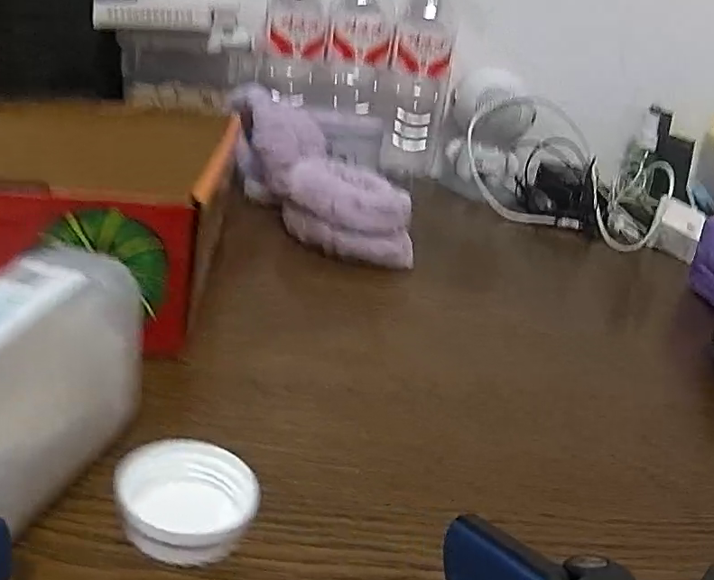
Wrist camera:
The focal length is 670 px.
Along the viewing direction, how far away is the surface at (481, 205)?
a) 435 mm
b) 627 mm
b) 627 mm
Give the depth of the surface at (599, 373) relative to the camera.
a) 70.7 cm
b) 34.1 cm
b) 34.1 cm
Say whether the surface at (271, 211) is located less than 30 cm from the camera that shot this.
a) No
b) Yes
a) No
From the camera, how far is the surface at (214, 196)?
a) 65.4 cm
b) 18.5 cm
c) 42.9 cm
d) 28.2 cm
d) 28.2 cm
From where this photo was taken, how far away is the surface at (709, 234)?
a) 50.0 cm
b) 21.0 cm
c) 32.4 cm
a) 50.0 cm
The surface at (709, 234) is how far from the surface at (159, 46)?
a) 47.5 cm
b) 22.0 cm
a) 47.5 cm
